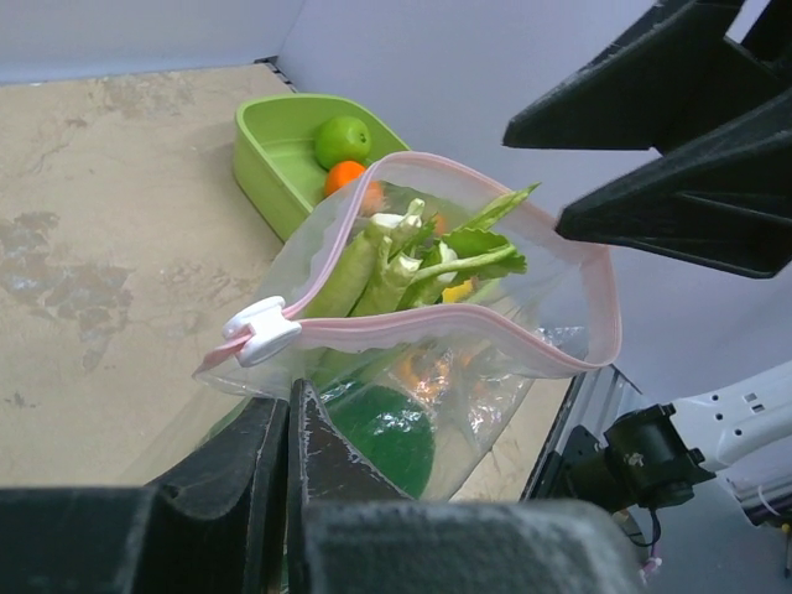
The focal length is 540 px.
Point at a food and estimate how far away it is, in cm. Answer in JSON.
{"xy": [343, 135], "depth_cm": 72.8}
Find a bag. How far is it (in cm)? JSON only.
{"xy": [422, 371], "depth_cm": 17.3}
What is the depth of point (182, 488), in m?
0.074
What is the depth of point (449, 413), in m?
0.181
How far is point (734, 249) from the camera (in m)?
0.195
